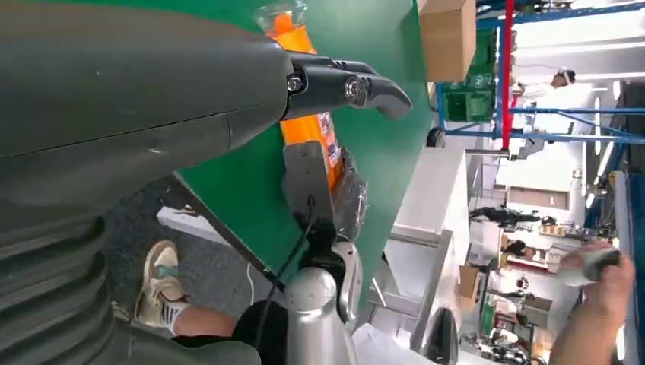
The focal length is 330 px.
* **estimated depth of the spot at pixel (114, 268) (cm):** 100.9
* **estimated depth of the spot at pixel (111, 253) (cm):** 99.2
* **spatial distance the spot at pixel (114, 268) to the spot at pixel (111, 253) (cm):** 5.4
